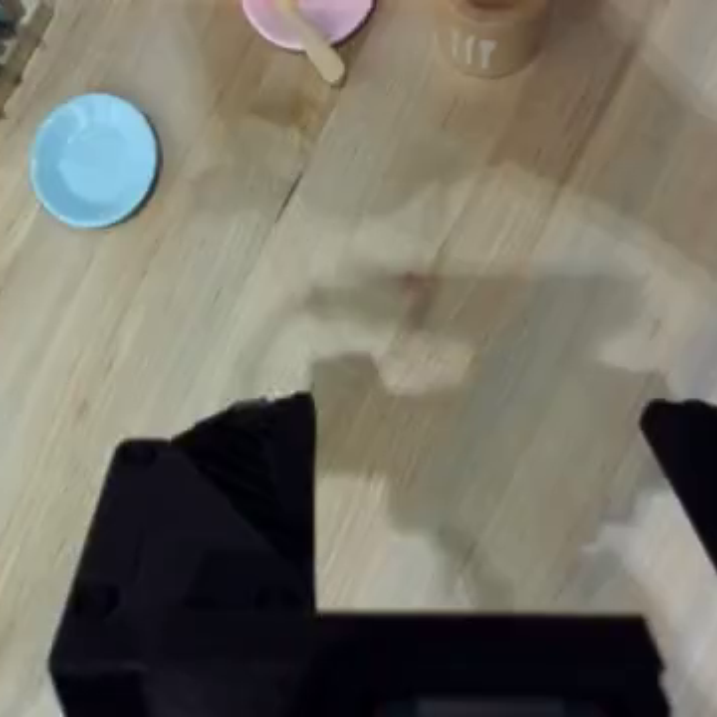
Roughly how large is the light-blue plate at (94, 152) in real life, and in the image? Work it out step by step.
Real size ≈ 7.9 cm
Opposite edges: (46, 208), (141, 113)
Size in the image = √((141 − 46)² + (208 − 113)²) = 134 px
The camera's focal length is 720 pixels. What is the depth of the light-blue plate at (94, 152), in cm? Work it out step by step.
Distance = focal length × real size ÷ size in the image = 720 × 7.9 ÷ 134 = 42.4 cm
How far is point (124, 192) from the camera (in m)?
0.425
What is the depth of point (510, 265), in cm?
39.5
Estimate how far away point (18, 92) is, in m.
0.445
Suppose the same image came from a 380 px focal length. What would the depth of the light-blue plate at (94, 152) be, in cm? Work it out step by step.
Distance = focal length × real size ÷ size in the image = 380 × 7.9 ÷ 134 = 22.4 cm
